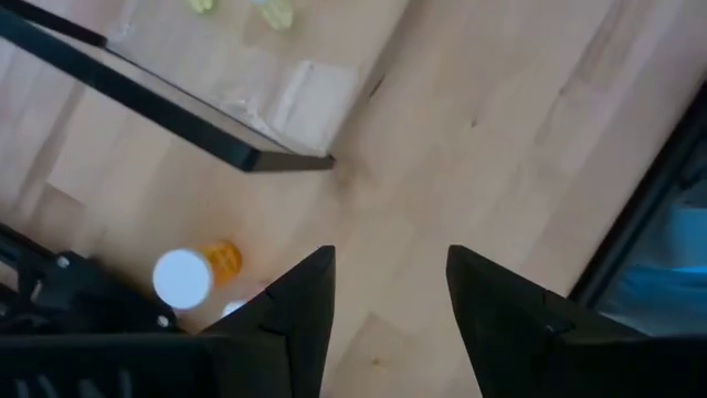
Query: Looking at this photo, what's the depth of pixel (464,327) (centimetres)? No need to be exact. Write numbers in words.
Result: nine centimetres
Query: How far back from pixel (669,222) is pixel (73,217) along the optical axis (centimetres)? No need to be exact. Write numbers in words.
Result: five centimetres
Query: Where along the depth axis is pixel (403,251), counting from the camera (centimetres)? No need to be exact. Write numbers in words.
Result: thirty-two centimetres
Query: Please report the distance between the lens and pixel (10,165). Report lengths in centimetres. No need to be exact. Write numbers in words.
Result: thirty-four centimetres
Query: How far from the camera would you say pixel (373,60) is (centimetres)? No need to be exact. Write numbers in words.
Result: twenty-six centimetres
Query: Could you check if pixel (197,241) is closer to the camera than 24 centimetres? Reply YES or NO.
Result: NO
